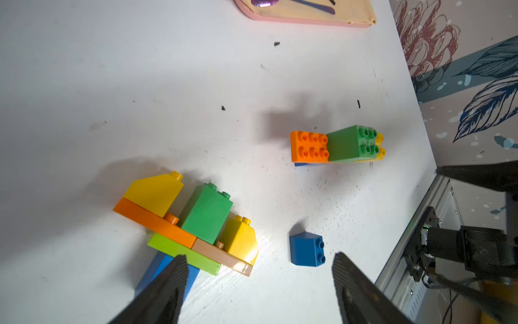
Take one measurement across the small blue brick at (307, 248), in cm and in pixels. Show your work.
Actual size ~ 4.0 cm
Edges: (290, 250), (323, 248)
Size in the image = sqrt((323 - 290)**2 + (250 - 248)**2) = 33 px
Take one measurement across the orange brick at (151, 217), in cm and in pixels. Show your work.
Actual size ~ 6.3 cm
Edges: (118, 201), (195, 239)
Size in the image = sqrt((195 - 118)**2 + (239 - 201)**2) = 86 px
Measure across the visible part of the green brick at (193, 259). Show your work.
Actual size ~ 6.2 cm
Edges: (150, 238), (218, 271)
Size in the image = sqrt((218 - 150)**2 + (271 - 238)**2) = 76 px
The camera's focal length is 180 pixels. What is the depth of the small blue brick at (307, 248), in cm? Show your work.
Distance from the camera = focal length * actual size / size in the image = 180 * 4.0 / 33 = 21.8 cm
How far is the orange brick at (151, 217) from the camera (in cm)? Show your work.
Distance from the camera = focal length * actual size / size in the image = 180 * 6.3 / 86 = 13.2 cm
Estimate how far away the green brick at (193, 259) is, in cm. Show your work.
Distance from the camera = focal length * actual size / size in the image = 180 * 6.2 / 76 = 14.7 cm
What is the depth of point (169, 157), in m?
0.179
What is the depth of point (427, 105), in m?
0.599
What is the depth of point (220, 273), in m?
0.191
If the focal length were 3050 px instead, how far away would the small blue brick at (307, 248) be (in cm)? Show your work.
Distance from the camera = focal length * actual size / size in the image = 3050 * 4.0 / 33 = 369.7 cm
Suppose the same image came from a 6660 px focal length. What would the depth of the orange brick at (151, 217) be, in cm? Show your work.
Distance from the camera = focal length * actual size / size in the image = 6660 * 6.3 / 86 = 487.9 cm
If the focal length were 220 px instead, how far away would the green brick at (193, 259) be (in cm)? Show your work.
Distance from the camera = focal length * actual size / size in the image = 220 * 6.2 / 76 = 17.9 cm
